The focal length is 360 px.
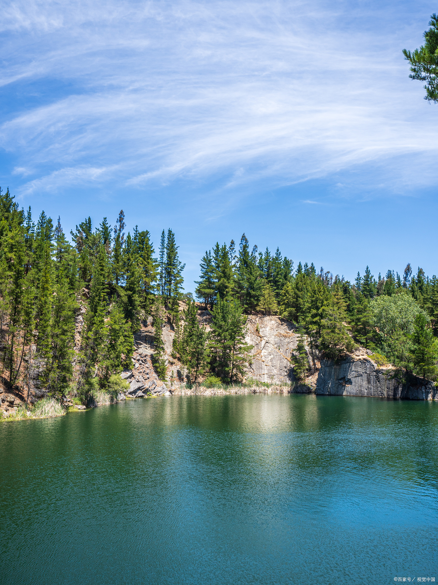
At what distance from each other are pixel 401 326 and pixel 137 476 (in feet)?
221

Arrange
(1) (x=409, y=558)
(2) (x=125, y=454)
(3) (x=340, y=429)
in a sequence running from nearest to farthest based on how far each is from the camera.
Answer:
(1) (x=409, y=558)
(2) (x=125, y=454)
(3) (x=340, y=429)

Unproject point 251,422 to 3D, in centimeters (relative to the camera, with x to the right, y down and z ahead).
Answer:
(371, 1458, 4053)

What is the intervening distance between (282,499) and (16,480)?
49.7 feet

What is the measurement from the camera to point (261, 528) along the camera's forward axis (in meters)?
15.6

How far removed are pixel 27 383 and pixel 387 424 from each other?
1594 inches

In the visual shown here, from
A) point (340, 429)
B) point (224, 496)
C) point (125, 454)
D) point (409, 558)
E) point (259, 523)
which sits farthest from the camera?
point (340, 429)

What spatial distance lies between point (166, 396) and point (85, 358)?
22.6 metres

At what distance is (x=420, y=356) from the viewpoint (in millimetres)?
58562

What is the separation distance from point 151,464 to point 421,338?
2022 inches

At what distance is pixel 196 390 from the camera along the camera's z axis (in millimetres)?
73250

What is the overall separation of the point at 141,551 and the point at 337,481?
1238 centimetres

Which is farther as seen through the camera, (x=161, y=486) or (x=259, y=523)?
(x=161, y=486)

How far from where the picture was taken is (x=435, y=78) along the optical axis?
1658 cm

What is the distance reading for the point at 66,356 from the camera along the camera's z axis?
45156 mm

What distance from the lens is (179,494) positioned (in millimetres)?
19359

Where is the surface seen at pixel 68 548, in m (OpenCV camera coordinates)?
(-5.86, 9.94, 13.95)

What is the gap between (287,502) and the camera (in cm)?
1836

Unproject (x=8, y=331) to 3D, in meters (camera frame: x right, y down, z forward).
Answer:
(-23.32, 4.35, 39.91)

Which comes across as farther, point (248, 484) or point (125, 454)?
point (125, 454)

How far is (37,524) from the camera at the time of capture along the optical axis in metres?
16.0

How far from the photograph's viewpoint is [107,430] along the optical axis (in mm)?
34719

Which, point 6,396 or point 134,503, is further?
point 6,396
